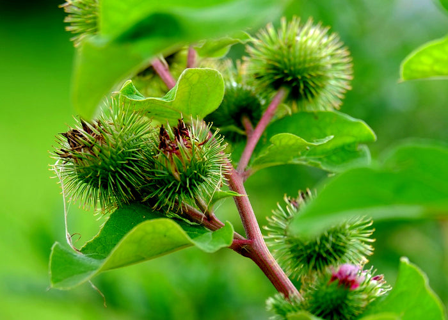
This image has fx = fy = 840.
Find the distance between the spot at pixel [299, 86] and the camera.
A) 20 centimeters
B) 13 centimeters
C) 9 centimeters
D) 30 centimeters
D
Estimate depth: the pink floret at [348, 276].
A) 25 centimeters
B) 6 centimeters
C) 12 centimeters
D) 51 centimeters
A
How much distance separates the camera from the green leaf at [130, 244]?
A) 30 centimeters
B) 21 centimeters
B
